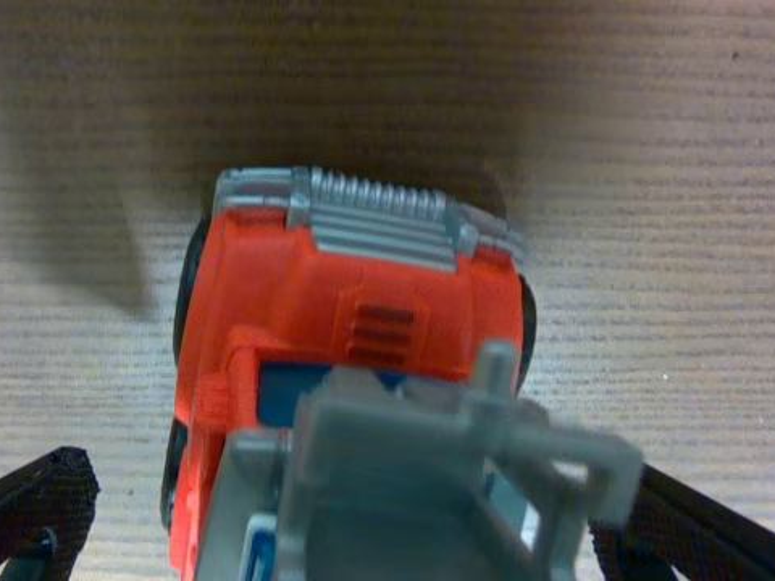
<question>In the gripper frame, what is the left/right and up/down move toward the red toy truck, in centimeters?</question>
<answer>0.3 cm to the right, then 4.2 cm up</answer>
